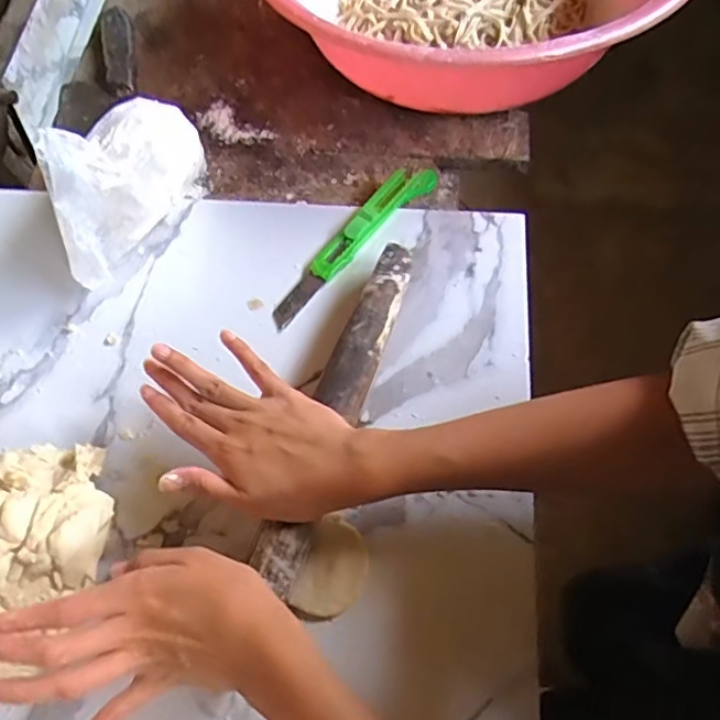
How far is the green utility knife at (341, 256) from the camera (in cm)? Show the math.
Edge pixels: (272, 319), (434, 169)
Physical span across the line of sight ~ 18.6 cm
Span in the image = sqrt((434 - 272)**2 + (319 - 169)**2) = 221 px
Focal length ~ 610 px
Distance = focal length * physical span / span in the image = 610 * 18.6 / 221 = 51.3 cm
